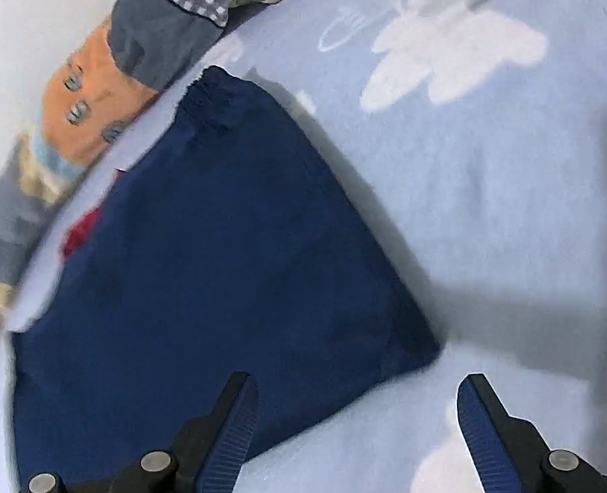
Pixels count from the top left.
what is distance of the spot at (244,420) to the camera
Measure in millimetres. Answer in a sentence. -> From the viewpoint of this photo, the spot at (244,420) is 98 mm away.
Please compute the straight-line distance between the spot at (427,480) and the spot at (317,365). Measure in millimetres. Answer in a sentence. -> The vector from the spot at (427,480) to the spot at (317,365) has a length of 70 mm.
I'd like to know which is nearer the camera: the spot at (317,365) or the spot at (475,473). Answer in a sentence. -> From the camera's viewpoint, the closer of the spot at (317,365) and the spot at (475,473) is the spot at (475,473).
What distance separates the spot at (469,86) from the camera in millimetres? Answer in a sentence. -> From the viewpoint of this photo, the spot at (469,86) is 204 mm away.
